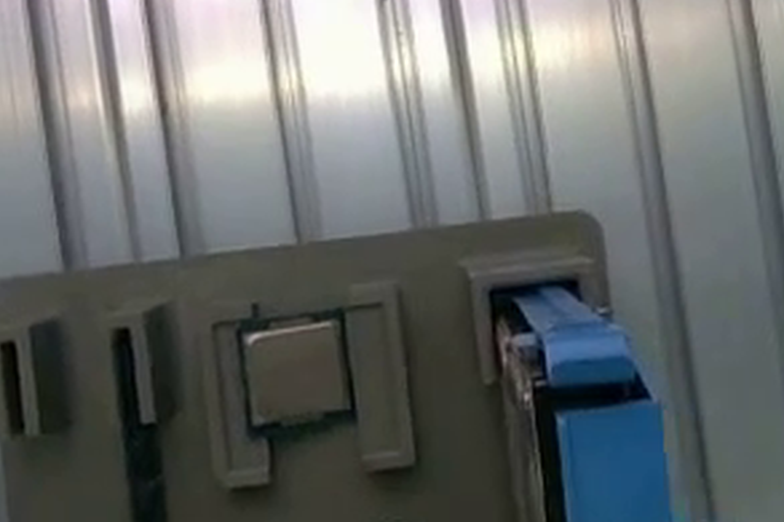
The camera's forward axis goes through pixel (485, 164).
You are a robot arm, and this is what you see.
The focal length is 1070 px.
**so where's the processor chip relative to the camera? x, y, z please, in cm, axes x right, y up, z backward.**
-6.5, -6.8, -34.5

